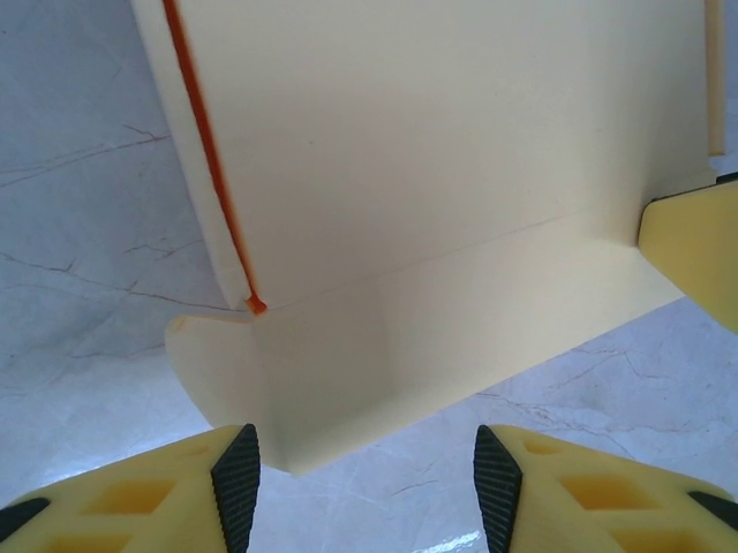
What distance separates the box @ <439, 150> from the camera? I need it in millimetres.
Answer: 101 millimetres.
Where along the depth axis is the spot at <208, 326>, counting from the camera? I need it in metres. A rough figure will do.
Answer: 0.11 metres.
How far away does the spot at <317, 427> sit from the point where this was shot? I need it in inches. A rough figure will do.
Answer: 4 inches.
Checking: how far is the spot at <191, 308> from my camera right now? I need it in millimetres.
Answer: 124 millimetres.
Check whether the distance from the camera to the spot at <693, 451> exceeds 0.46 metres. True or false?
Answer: False.
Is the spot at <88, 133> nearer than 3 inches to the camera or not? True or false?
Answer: False.
